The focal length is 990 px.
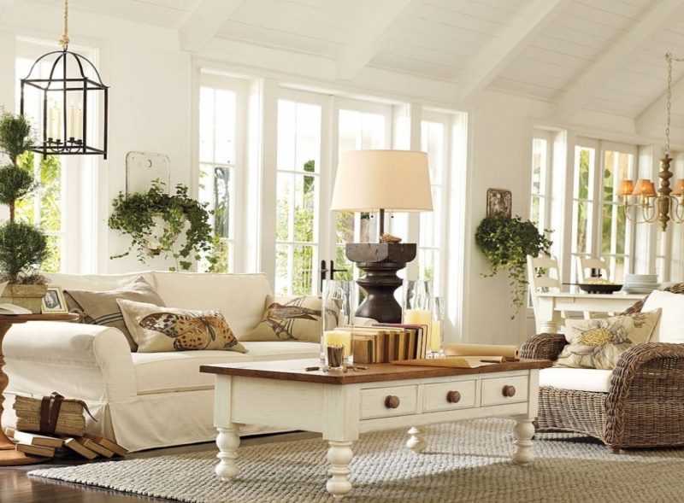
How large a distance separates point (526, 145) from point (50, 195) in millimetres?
4571

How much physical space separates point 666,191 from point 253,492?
484cm

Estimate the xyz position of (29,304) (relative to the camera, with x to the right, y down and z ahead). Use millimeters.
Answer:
(-1287, 218, 4062)

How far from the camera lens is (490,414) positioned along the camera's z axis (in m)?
3.83

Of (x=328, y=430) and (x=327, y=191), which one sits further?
(x=327, y=191)

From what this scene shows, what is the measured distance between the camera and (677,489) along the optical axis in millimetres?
3670

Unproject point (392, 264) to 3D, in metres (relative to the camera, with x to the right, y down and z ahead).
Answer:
(0.24, 0.06, 4.67)

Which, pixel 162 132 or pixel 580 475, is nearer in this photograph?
pixel 580 475

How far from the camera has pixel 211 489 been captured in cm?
346

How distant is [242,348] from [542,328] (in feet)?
8.63

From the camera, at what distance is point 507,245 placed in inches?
338

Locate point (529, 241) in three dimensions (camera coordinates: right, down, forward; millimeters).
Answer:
(1637, -89, 8602)

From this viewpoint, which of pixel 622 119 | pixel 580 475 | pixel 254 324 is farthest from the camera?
pixel 622 119

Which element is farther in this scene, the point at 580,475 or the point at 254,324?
the point at 254,324

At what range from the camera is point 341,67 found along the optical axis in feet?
24.8

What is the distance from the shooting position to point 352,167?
4582 millimetres

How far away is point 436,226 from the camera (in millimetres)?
8633

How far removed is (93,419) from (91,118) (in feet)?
8.76

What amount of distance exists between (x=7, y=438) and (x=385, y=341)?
167cm

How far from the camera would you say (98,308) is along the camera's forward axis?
183 inches

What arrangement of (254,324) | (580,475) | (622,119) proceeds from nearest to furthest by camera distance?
1. (580,475)
2. (254,324)
3. (622,119)

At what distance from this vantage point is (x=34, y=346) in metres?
4.34

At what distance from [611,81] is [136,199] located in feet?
17.0
